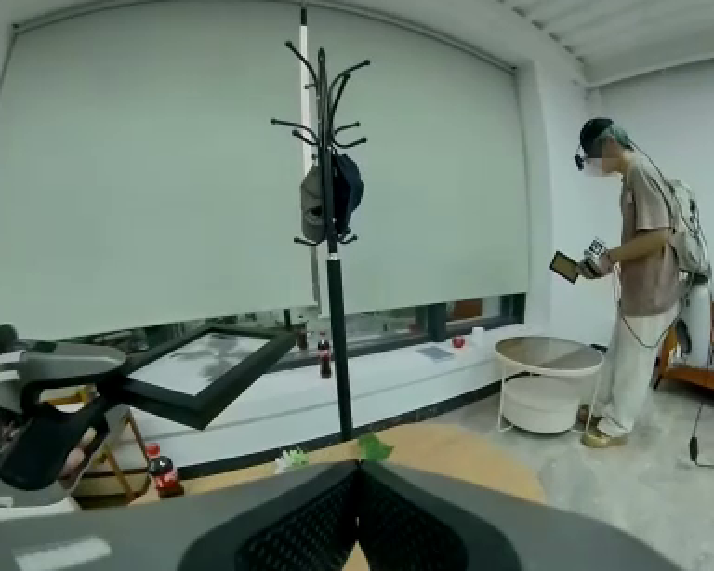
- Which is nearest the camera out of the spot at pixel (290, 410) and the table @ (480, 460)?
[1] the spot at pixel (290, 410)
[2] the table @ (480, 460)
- 2
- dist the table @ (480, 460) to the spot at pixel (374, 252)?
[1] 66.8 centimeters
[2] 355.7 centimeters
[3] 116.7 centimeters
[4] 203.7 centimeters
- 3
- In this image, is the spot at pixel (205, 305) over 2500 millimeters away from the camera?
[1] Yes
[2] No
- 2
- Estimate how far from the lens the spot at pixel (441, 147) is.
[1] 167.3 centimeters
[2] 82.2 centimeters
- 1
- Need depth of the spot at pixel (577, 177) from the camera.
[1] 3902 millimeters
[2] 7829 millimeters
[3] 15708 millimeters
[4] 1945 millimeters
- 4
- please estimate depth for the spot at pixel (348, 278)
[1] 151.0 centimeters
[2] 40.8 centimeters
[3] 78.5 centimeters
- 1
